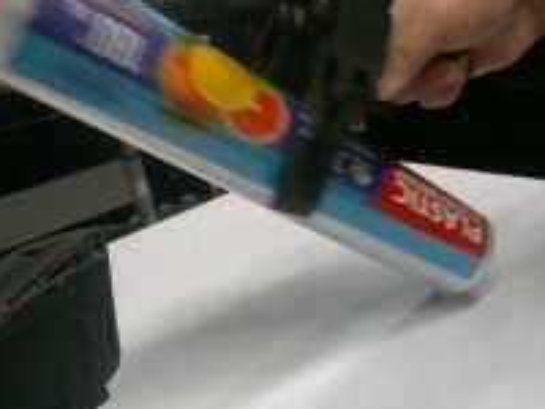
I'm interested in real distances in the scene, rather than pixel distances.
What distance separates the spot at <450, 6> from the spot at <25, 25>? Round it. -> 8 in
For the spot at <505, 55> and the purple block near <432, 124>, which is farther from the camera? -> The camera can't see the purple block from here.
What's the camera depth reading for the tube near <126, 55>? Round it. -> About 11 in.
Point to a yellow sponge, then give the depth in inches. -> I can't spot any yellow sponge.
